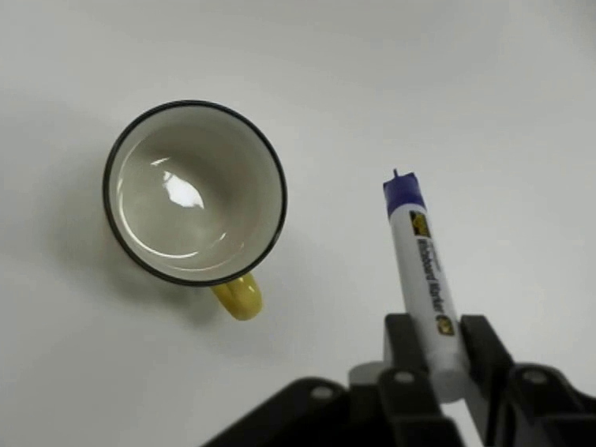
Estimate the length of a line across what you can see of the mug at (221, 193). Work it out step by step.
True size ≈ 9.4 cm
Edge pixels: (103, 193), (286, 193)
Size in pixels = 286 − 103 = 183 px
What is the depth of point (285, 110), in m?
0.406
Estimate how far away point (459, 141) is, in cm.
47.2
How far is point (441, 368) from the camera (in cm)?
14.9
